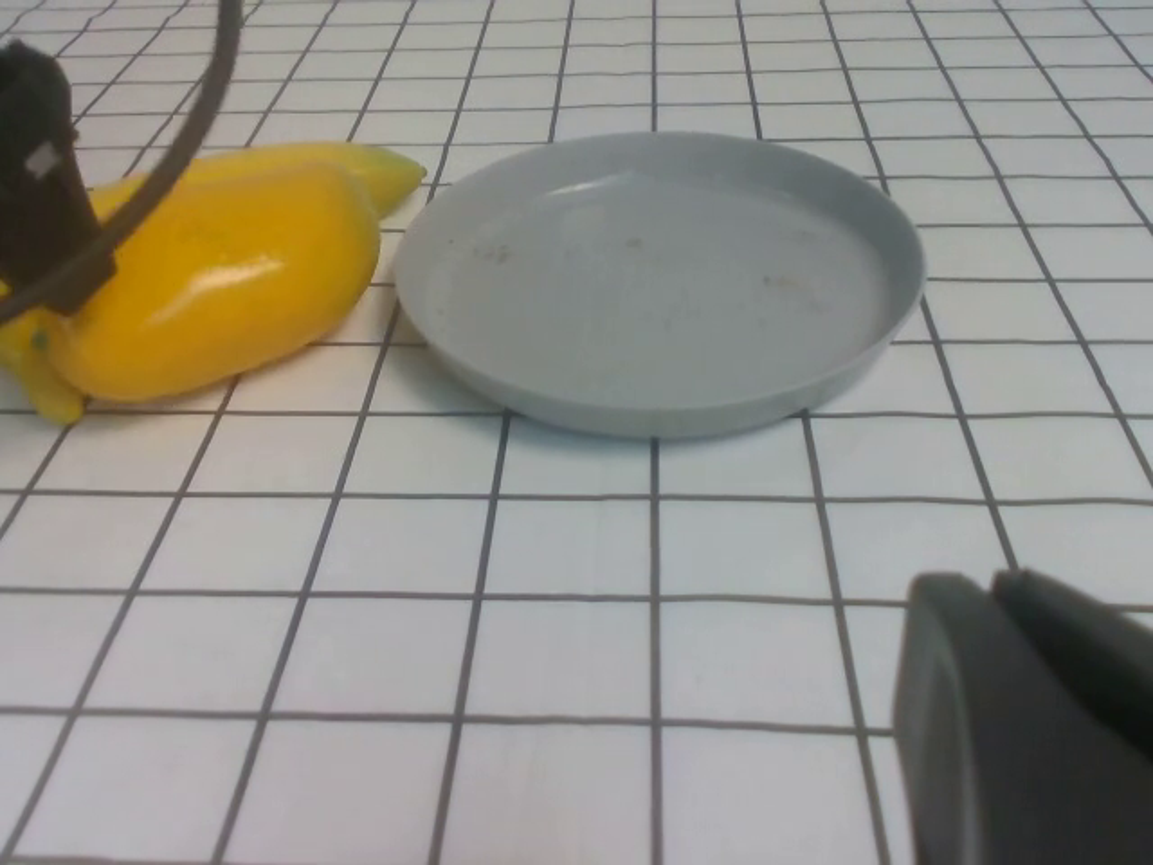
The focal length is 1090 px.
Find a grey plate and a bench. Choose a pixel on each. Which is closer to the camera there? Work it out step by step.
Grey plate: at (658, 415), depth: about 33.9 cm
Bench: at (543, 631), depth: about 29.5 cm
Comparison: 29.5 < 33.9
Closer to the camera: bench
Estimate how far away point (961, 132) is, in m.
0.52
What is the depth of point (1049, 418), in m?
0.35
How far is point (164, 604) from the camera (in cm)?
30.9
